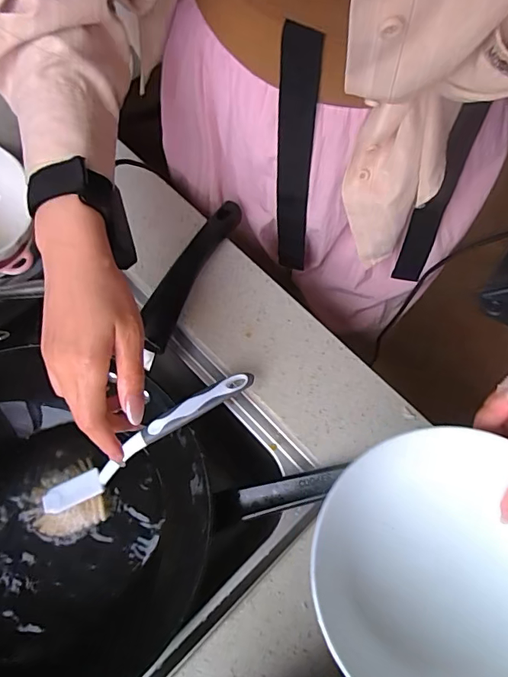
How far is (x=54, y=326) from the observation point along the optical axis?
0.323 metres

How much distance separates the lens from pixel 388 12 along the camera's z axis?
0.221 meters

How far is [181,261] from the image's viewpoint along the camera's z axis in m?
0.465

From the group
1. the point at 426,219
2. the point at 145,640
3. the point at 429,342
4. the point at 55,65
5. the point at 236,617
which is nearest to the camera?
the point at 55,65

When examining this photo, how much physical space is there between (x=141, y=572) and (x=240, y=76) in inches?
18.62

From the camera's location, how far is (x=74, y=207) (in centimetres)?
32.2

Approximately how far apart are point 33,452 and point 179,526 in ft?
0.576

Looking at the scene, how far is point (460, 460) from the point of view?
254 millimetres

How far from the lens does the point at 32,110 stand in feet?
1.093

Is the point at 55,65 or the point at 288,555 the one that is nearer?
the point at 55,65

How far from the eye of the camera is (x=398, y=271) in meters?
0.555

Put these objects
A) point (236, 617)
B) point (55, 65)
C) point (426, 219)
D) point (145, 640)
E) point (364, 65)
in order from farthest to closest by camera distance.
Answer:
point (426, 219), point (145, 640), point (236, 617), point (55, 65), point (364, 65)

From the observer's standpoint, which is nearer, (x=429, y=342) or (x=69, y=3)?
(x=69, y=3)

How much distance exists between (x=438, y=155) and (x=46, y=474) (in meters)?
0.484

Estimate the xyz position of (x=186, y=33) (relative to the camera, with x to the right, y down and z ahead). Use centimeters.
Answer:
(-6.4, -28.7, 45.3)

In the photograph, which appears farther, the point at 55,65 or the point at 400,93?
the point at 55,65

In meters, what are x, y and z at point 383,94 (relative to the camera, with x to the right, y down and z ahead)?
(0.077, -0.144, 0.283)

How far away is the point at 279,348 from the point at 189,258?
12.8cm

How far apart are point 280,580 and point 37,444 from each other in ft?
0.954

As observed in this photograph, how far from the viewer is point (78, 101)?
0.334 m

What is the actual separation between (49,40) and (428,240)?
1.311ft

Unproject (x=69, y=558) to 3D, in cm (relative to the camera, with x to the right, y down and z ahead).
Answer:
(-18.7, 22.2, 44.8)

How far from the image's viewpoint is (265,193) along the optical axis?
490 millimetres
